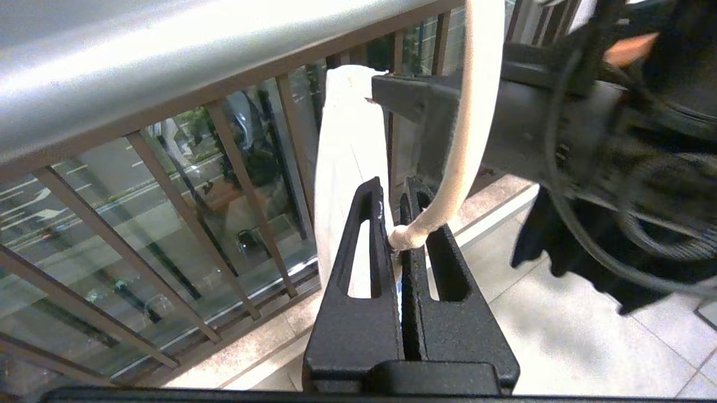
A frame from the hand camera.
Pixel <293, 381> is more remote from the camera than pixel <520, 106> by 1.05 m.
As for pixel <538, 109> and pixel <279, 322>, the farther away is pixel <279, 322>.
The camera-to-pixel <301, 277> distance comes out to 1.15 m.
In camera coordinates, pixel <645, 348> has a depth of 1.22 m.
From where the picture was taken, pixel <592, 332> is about 1.26 m away.
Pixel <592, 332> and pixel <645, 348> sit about 0.16 m from each other.
